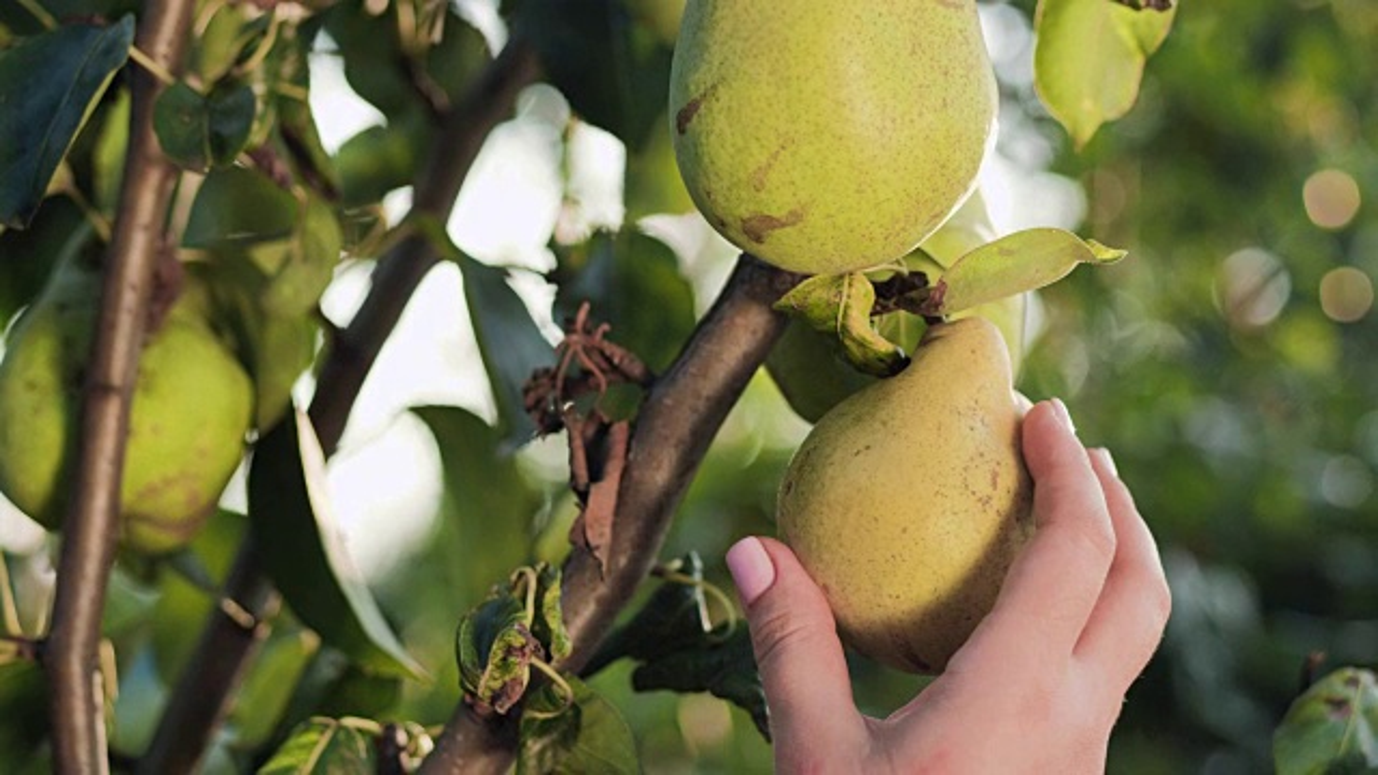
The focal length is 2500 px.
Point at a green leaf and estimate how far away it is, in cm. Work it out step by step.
Pixel: (315, 550)
Opposite edges: (263, 438), (382, 672)
Size in the image = √((382 - 263)² + (672 - 438)²) = 263 px
True size ≈ 8.0 cm
Depth = focal length × true size / size in the image = 2500 × 8.0 / 263 = 76.0 cm
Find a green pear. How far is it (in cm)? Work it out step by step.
Pixel: (916, 498)
Opposite edges: (873, 657), (963, 321)
Size in the image = √((963 - 873)² + (657 - 321)²) = 348 px
True size ≈ 8.4 cm
Depth = focal length × true size / size in the image = 2500 × 8.4 / 348 = 60.3 cm
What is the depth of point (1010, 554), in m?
0.608
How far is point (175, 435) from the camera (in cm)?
76.8
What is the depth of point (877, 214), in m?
0.585
